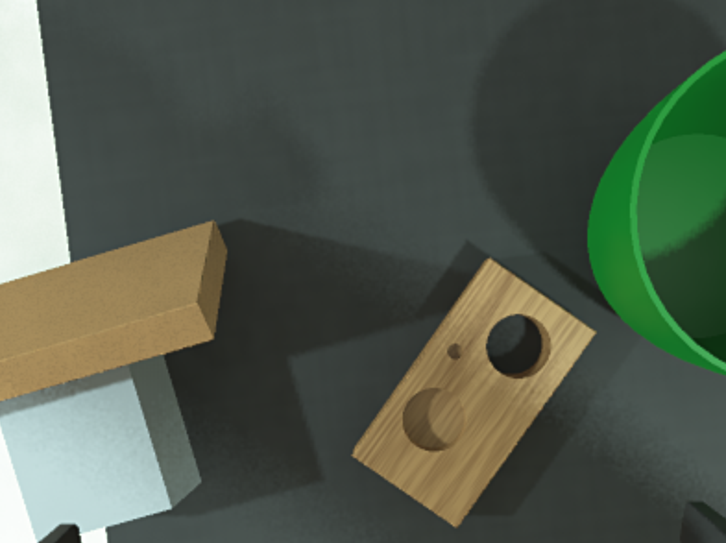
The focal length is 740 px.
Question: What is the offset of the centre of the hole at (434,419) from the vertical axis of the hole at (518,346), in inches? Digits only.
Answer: 2

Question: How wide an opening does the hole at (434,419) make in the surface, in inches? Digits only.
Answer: 1

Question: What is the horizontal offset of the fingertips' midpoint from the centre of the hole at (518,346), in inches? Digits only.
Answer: 2

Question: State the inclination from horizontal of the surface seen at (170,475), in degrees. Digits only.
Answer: 89

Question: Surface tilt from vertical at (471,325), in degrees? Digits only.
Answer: 90

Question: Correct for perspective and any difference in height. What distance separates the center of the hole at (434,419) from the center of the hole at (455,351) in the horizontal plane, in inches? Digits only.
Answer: 1

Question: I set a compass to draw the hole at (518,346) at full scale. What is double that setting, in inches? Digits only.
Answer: 1

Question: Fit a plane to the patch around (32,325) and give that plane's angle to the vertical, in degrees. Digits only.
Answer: 29

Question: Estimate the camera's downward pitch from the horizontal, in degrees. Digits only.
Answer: 86

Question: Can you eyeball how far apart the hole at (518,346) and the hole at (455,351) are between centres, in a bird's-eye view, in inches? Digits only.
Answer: 1

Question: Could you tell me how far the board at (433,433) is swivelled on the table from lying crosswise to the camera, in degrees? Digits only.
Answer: 55

